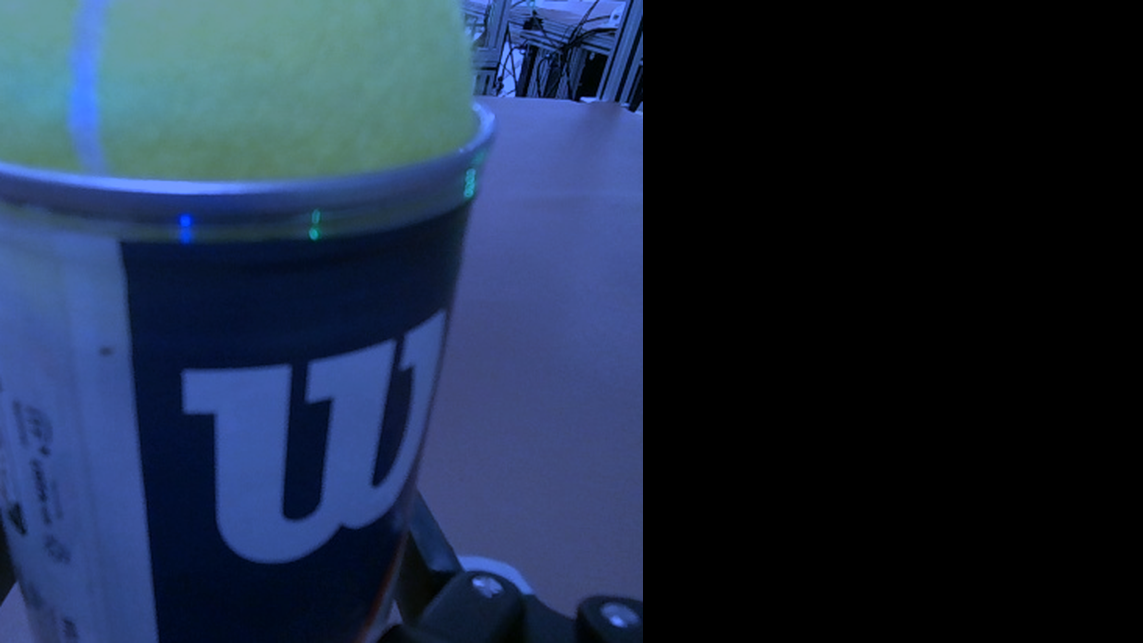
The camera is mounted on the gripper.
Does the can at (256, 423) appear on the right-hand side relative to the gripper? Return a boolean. true
